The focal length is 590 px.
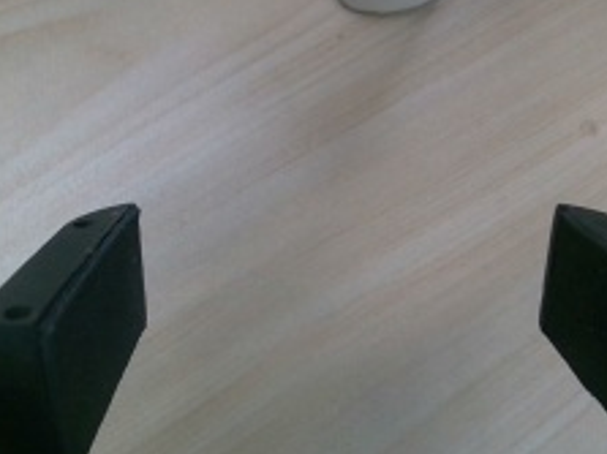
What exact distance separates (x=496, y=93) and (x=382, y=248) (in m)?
0.06

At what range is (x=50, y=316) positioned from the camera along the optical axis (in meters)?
0.07

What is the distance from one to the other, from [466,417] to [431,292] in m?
0.04

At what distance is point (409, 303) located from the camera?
0.571 ft

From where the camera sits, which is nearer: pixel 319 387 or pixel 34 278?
pixel 34 278

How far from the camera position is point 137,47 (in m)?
0.17

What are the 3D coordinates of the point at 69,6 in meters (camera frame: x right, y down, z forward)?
(-0.068, -0.064, 0.167)

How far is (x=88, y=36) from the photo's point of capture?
16.7 centimetres

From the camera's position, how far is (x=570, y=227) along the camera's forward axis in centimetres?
9.3

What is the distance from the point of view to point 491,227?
7.18 inches

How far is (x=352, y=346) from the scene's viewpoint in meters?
0.17

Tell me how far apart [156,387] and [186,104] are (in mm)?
79

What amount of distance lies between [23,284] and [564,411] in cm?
16.1

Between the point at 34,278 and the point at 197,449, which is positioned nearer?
the point at 34,278

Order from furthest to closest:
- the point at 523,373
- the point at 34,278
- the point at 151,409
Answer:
the point at 523,373, the point at 151,409, the point at 34,278

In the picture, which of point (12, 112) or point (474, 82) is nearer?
point (12, 112)

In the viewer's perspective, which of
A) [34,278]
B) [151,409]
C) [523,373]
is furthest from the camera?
[523,373]

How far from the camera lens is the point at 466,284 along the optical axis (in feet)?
0.58

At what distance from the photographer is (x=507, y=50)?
19.3 cm

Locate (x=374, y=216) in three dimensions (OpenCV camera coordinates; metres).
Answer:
(0.021, -0.003, 0.176)

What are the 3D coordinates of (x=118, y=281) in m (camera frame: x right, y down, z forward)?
(-0.028, 0.008, 0.088)

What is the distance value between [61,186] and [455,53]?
5.00 inches

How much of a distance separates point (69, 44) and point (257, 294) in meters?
0.09
